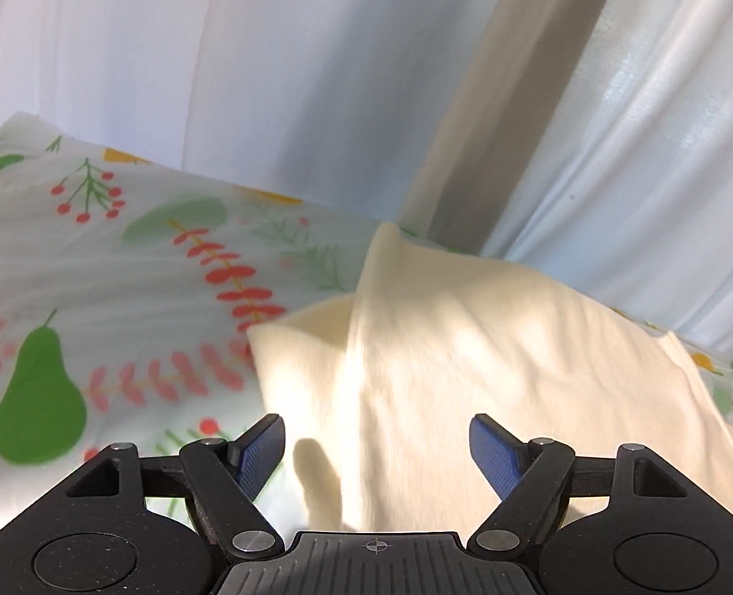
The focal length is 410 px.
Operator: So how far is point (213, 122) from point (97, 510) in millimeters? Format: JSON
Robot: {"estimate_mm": 350}
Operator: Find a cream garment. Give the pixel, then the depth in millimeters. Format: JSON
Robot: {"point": [485, 354], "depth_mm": 265}
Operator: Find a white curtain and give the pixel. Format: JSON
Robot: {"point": [208, 66]}
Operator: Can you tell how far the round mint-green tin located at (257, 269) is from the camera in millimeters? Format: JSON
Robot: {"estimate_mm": null}
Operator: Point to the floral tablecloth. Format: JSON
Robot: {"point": [97, 265]}
